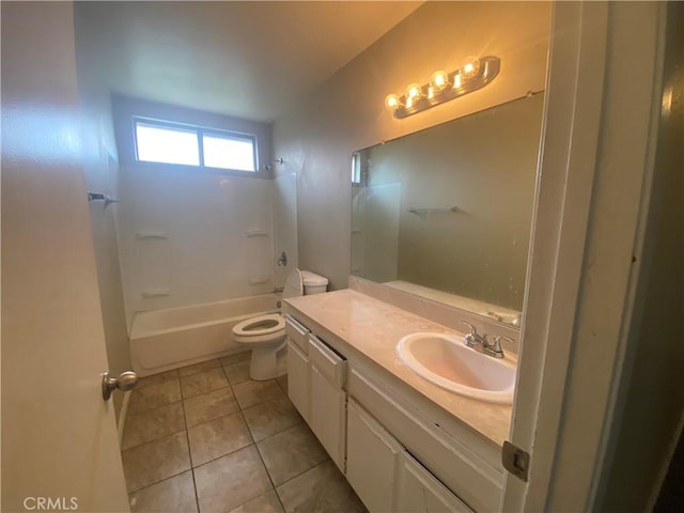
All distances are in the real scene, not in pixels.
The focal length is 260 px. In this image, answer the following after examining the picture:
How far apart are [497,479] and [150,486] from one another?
172cm

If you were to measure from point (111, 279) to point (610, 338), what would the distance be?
264 cm

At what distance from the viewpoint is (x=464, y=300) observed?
1358 mm

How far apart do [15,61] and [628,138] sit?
2.98 feet

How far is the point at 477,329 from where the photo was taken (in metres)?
1.23

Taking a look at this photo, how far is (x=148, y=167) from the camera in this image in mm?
2725

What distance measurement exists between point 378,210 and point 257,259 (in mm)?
2064

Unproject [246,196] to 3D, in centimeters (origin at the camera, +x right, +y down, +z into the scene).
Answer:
(-117, -74, 323)

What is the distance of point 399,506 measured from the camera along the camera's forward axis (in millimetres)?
972

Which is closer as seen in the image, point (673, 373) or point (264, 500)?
point (673, 373)

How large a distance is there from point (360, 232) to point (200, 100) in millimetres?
2097

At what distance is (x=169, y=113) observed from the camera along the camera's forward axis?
8.93 feet

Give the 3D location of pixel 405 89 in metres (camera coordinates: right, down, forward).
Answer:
(0.37, -0.97, 1.53)

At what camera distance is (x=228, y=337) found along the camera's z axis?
272 centimetres

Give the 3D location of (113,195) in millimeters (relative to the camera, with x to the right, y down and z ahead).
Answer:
(-1954, -526, 2258)

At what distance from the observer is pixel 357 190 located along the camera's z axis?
1971 millimetres

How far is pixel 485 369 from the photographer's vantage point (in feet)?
3.54

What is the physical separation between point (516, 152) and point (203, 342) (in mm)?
2894

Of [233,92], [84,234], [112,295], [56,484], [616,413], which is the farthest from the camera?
[233,92]

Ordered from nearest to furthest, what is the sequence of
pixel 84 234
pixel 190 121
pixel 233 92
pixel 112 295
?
1. pixel 84 234
2. pixel 112 295
3. pixel 233 92
4. pixel 190 121

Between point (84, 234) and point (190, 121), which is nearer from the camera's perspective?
point (84, 234)

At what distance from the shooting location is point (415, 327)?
139 centimetres
